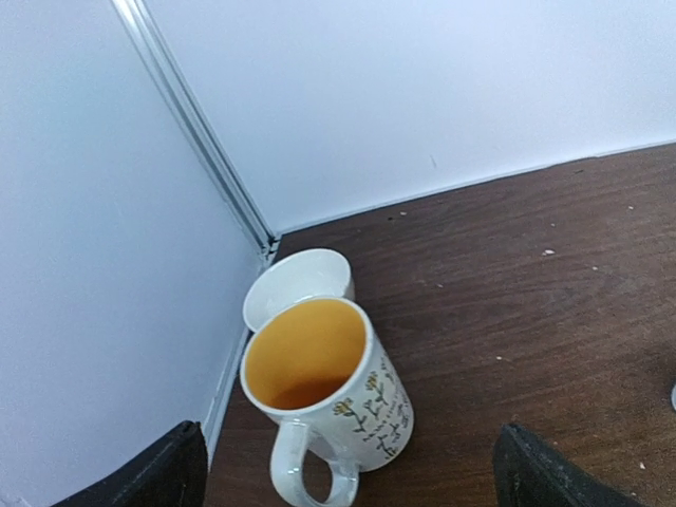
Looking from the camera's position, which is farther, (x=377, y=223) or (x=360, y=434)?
(x=377, y=223)

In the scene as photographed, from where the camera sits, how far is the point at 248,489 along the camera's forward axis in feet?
0.864

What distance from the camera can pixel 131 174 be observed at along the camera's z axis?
36.2 centimetres

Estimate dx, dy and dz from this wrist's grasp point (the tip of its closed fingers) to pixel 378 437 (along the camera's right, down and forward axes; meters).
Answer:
(0.019, 0.061, 0.122)

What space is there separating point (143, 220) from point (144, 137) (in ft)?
0.383

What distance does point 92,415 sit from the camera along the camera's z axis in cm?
24.8

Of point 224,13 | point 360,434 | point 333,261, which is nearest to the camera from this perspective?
point 360,434

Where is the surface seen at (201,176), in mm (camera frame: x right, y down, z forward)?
(-222, -132, 497)

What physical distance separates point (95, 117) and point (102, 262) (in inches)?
6.72

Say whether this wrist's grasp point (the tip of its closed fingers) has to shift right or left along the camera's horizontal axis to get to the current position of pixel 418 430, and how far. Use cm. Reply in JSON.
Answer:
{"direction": "right", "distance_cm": 5.6}

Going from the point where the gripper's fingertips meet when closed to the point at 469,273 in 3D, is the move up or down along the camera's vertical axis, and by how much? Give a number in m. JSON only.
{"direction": "up", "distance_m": 0.044}

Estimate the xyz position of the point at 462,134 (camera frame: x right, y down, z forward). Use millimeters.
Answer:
(166, -188, 475)

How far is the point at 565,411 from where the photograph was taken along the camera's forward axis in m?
0.220

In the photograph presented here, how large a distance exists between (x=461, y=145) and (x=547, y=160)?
0.141 metres

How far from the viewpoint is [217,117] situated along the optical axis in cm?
49.1

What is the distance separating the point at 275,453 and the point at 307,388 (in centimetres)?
8.2

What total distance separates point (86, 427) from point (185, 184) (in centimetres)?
34.0

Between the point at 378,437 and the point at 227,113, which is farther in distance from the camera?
the point at 227,113

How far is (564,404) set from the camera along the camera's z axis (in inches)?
8.86

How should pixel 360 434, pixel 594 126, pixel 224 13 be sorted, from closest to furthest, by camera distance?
1. pixel 360 434
2. pixel 224 13
3. pixel 594 126

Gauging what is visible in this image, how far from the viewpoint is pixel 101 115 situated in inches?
12.71

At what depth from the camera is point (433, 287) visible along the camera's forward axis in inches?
14.61

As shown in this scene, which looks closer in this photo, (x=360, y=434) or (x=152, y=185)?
(x=360, y=434)

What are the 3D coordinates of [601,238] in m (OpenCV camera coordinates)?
(0.280, -0.029, 0.324)

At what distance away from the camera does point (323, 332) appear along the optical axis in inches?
9.42

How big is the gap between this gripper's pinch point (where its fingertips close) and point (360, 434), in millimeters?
121

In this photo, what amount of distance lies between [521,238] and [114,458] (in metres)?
0.487
